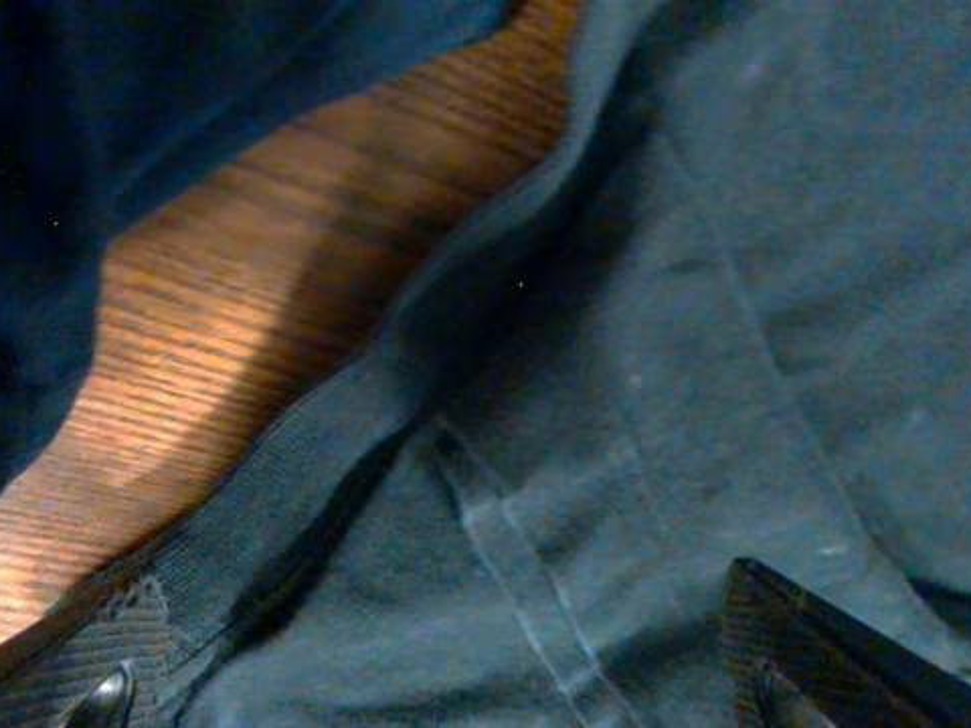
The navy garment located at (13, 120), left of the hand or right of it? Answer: left
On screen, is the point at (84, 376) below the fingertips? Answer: no
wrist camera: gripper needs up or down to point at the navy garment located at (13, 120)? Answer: up
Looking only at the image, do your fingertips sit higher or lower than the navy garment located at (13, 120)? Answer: lower
